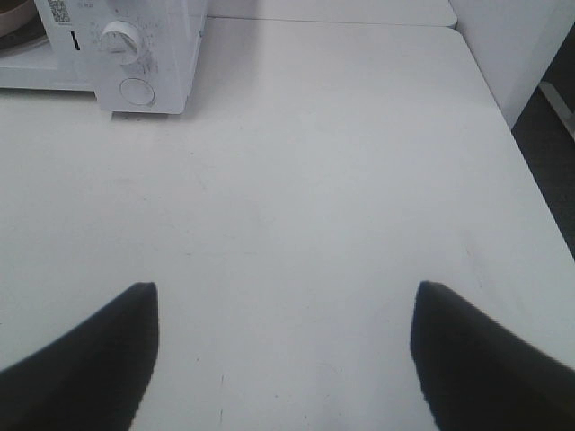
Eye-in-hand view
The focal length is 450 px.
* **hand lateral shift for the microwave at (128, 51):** left: 14.4 cm
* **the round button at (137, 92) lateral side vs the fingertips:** left
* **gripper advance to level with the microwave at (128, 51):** 35.6 cm
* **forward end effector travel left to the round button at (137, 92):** 39.9 cm
